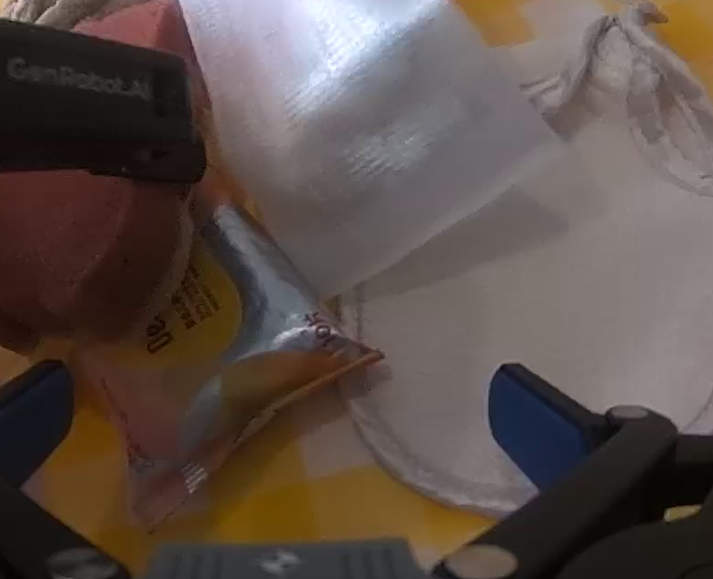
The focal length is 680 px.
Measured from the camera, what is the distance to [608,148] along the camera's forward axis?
200mm

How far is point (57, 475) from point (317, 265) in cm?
12.0

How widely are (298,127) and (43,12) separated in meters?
0.148

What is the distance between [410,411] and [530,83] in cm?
11.7

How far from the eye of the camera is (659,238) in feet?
0.610

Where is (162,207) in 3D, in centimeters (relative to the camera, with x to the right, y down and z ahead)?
(-5.4, -2.2, 18.2)

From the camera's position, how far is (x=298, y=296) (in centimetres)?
19.8

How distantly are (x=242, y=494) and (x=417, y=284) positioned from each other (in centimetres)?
8.3

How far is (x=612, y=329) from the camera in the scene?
18.2 cm

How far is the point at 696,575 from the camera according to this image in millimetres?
54

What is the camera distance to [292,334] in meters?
0.188

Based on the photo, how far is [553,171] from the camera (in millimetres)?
205

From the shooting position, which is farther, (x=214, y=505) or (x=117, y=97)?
(x=214, y=505)

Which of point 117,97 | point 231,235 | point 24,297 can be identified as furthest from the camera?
point 231,235

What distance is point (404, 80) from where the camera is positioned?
0.178m

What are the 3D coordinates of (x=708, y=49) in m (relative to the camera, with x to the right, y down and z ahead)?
(0.130, -0.082, 0.212)

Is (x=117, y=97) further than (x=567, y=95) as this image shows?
No

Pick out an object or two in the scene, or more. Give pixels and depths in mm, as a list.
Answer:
- white cloth pouch (565, 313): 189 mm
- foil snack packet (237, 351): 188 mm
- bubble-wrap packet (337, 76): 185 mm
- sponge (76, 257): 168 mm
